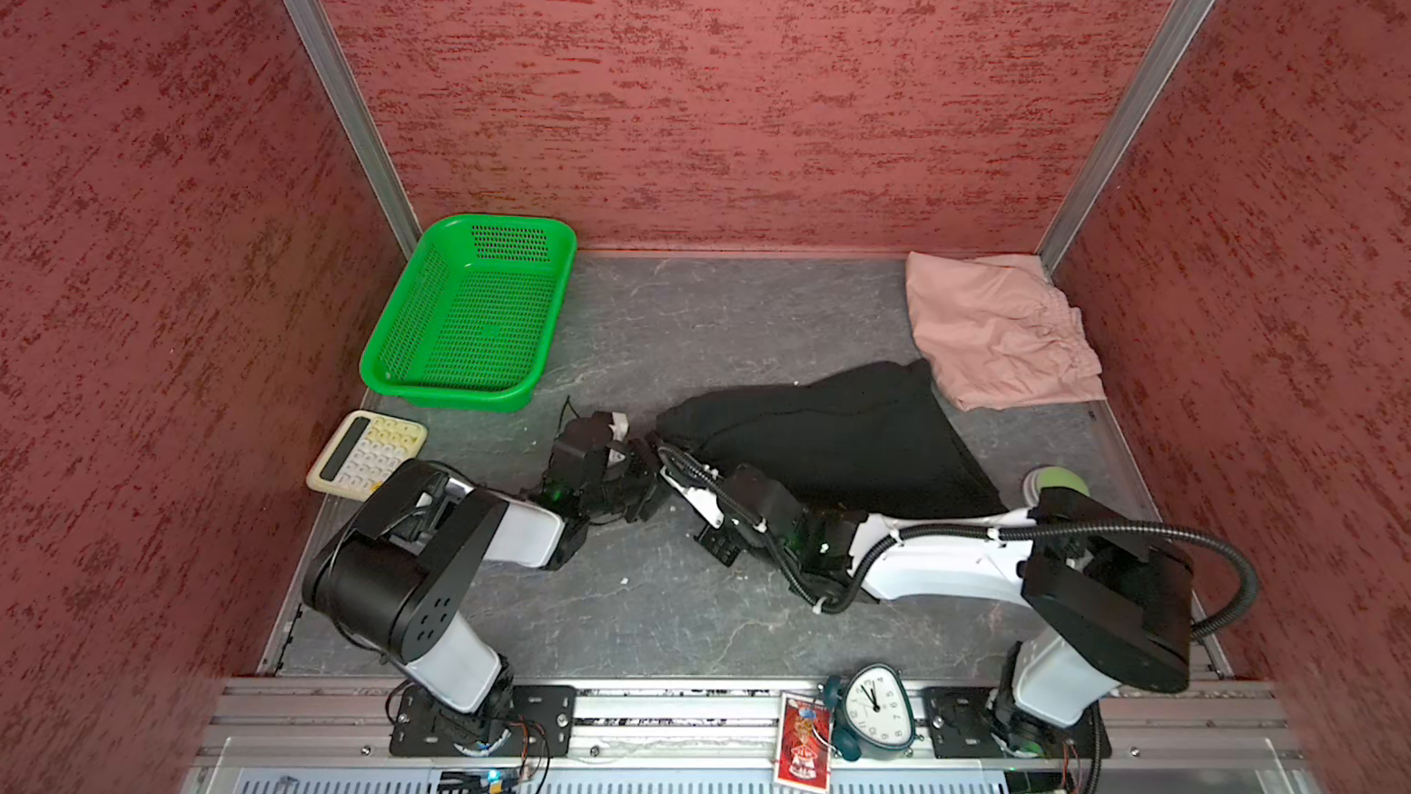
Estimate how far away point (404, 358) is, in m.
1.041
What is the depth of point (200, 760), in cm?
73.3
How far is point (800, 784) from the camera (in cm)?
70.1
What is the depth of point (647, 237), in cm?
124.7
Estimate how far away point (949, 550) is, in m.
0.535
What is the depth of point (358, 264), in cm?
106.6
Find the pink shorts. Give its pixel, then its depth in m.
(990, 330), 1.087 m
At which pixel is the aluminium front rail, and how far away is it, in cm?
(739, 774), 72.6 cm
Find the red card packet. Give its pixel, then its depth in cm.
(804, 728), 73.3 cm
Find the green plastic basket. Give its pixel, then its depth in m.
(473, 316), 1.136 m
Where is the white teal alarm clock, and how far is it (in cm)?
(872, 713), 73.0 cm
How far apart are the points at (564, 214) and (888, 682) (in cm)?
88.6
